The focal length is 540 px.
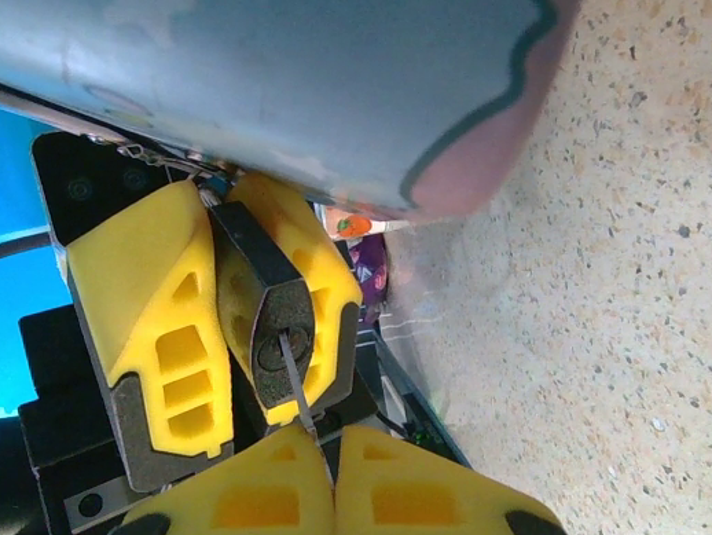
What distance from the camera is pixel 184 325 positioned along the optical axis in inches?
4.00

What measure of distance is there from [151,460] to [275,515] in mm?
54

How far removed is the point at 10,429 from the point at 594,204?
9.09 inches

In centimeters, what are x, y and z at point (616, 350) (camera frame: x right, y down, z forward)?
(8.4, 2.7, 17.9)

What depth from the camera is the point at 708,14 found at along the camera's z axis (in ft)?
0.38

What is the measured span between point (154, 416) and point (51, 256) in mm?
701

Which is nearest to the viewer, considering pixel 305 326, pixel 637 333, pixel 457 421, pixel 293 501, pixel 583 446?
pixel 293 501

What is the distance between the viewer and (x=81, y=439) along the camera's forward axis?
14.1cm

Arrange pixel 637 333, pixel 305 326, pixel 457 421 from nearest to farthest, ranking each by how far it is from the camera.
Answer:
1. pixel 305 326
2. pixel 637 333
3. pixel 457 421

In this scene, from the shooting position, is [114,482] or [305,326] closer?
[305,326]

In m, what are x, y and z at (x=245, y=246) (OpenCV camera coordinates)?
(-0.020, -0.004, 0.098)

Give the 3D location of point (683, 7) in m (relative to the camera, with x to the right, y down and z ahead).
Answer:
(0.074, -0.059, 0.123)

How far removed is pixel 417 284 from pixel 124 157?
1.001ft

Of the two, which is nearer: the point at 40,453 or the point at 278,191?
the point at 278,191

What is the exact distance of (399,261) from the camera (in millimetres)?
506

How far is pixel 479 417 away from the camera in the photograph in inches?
13.64

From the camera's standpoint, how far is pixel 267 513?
75 millimetres

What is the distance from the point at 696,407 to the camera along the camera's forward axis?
0.15m

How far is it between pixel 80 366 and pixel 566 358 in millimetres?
173

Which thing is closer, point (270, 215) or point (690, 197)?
point (270, 215)

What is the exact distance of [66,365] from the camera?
0.15m

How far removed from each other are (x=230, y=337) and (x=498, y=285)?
18.9 centimetres

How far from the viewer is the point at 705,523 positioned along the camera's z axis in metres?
0.15
